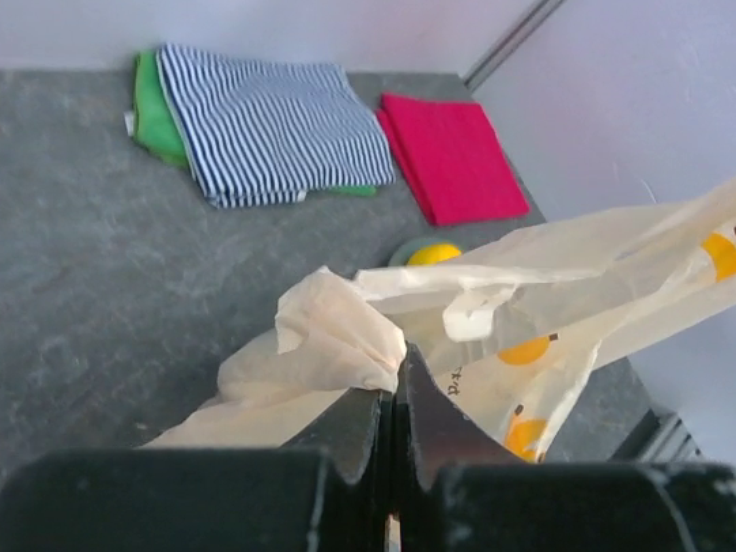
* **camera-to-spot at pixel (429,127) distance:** 84.3 centimeters.
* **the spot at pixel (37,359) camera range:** 44.2 centimeters.
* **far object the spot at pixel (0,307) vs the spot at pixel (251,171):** The spot at pixel (251,171).
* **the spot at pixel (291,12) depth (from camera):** 65.9 centimeters.
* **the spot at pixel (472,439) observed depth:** 8.2 centimeters.
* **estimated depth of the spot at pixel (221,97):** 62.8 centimeters.
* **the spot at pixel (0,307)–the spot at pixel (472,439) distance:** 47.8 centimeters.
